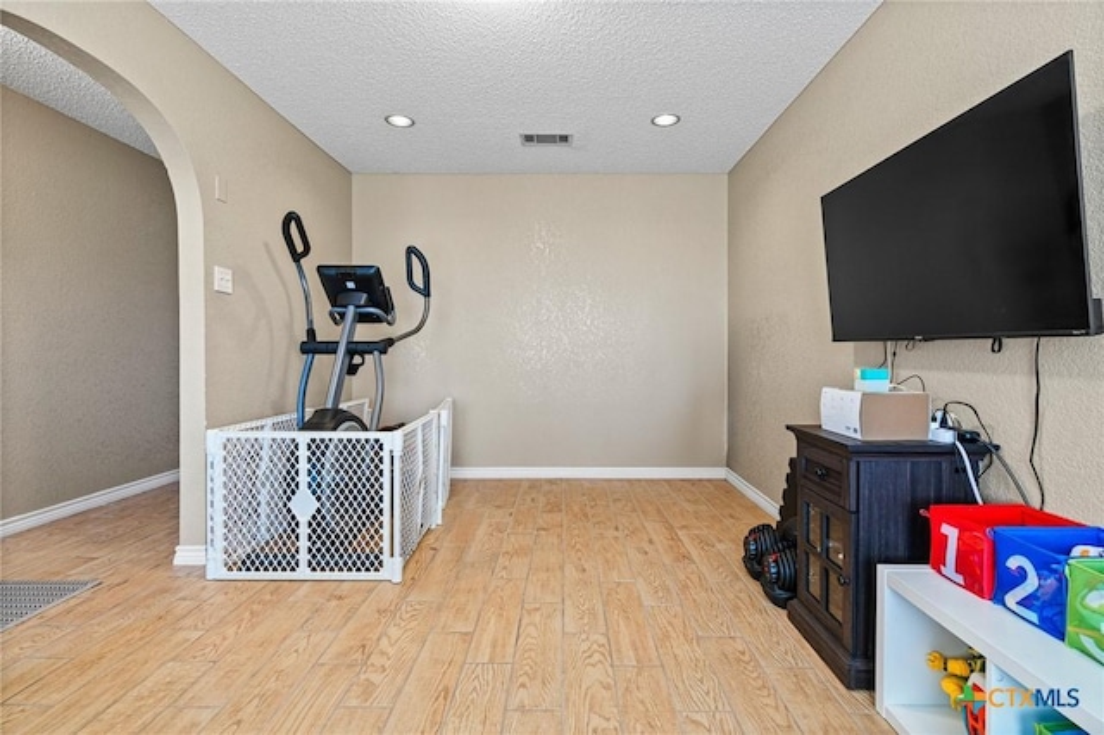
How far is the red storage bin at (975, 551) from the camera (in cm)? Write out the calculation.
Edges: (929, 526), (1086, 526)
True size ≈ 40.2 cm
Apparent size = 1086 − 929 = 157 px
Focal length ≈ 540 px
Depth = focal length × true size ÷ apparent size = 540 × 40.2 ÷ 157 = 138.3 cm
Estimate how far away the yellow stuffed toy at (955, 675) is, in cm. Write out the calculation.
Edges: (926, 664), (984, 664)
True size ≈ 14.4 cm
Apparent size = 984 − 926 = 58 px
Depth = focal length × true size ÷ apparent size = 540 × 14.4 ÷ 58 = 134.1 cm
